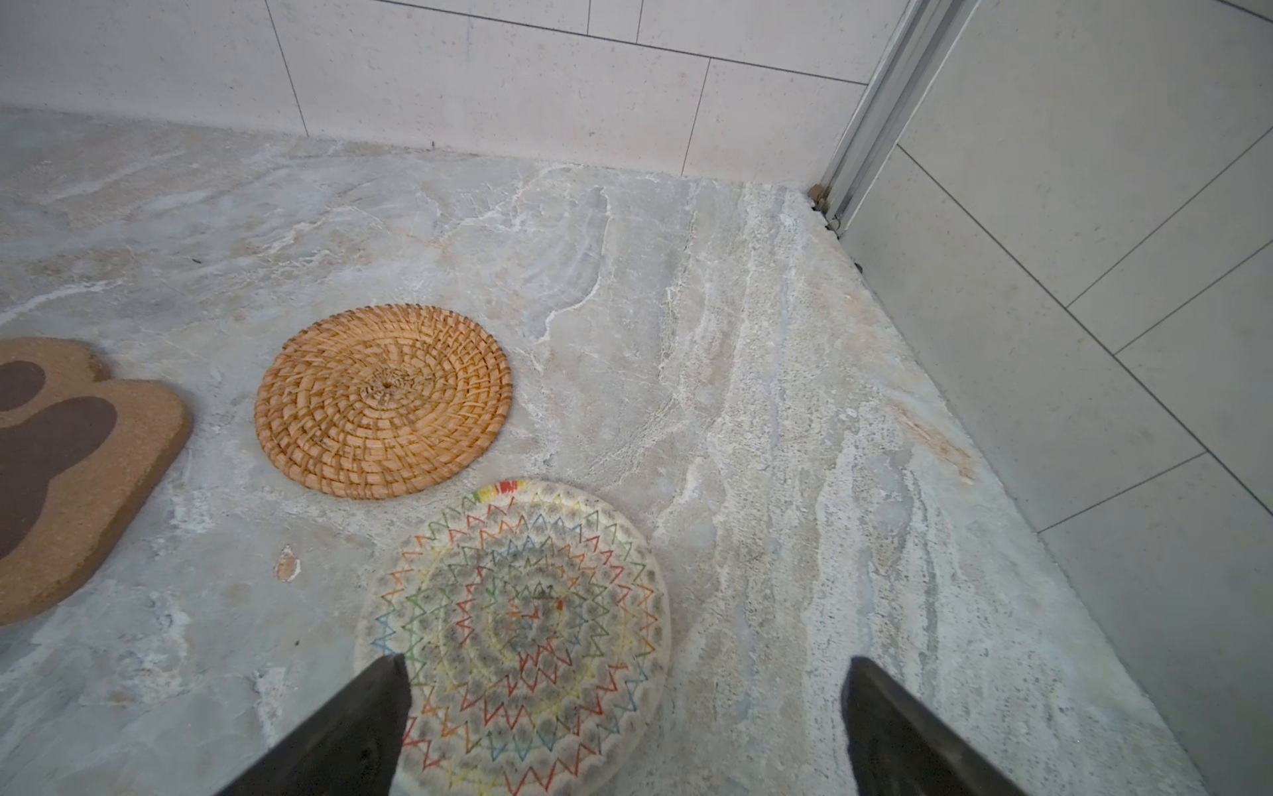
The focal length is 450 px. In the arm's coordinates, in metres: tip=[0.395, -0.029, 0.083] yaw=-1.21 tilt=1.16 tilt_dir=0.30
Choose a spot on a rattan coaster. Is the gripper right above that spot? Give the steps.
Rattan coaster: pixel (386, 391)
Where the gripper would land: (577, 735)
Gap right in the picture ≈ -0.095 m
Gap up in the picture ≈ 0.123 m
Picture right, in the arm's axes = (cos(yaw), sin(yaw)) = (cos(-1.21), sin(-1.21)) = (0.353, -0.936)
Picture up, in the arm's axes = (-sin(yaw), cos(yaw)) = (0.936, 0.353)
Move = gap right × picture right + gap up × picture up = -0.095 × (0.353, -0.936) + 0.123 × (0.936, 0.353) = (0.082, 0.132) m
Goal = tip + move = (0.395, -0.029) + (0.082, 0.132) = (0.477, 0.103) m
Length of the move = √(0.082² + 0.132²) = 0.155 m
Lined up (within 0.02 m)? 0.155 ≥ 0.02, so no
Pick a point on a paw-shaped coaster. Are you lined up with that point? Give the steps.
Paw-shaped coaster: pixel (95, 435)
Where the gripper would land: (577, 735)
Gap right in the picture ≈ -0.190 m
Gap up in the picture ≈ 0.089 m
Picture right, in the arm's axes = (cos(yaw), sin(yaw)) = (cos(-1.21), sin(-1.21)) = (0.353, -0.936)
Picture up, in the arm's axes = (-sin(yaw), cos(yaw)) = (0.936, 0.353)
Move = gap right × picture right + gap up × picture up = -0.190 × (0.353, -0.936) + 0.089 × (0.936, 0.353) = (0.016, 0.209) m
Goal = tip + move = (0.395, -0.029) + (0.016, 0.209) = (0.411, 0.180) m
Length of the move = √(0.016² + 0.209²) = 0.210 m
Lined up (within 0.02 m)? 0.210 ≥ 0.02, so no
